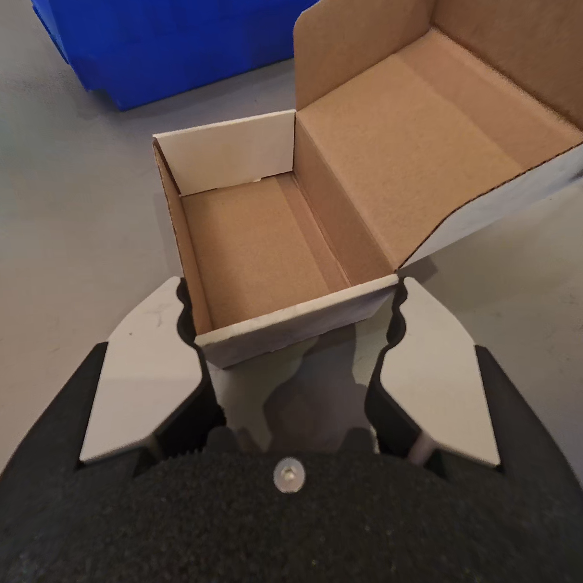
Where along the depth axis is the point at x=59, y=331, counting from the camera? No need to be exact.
Approximately 0.17 metres
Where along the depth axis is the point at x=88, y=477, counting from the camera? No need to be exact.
Approximately 0.05 metres
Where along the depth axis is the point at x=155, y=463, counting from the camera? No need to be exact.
Approximately 0.06 metres
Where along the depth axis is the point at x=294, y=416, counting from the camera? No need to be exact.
Approximately 0.15 metres
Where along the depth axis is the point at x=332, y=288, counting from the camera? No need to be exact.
Approximately 0.18 metres
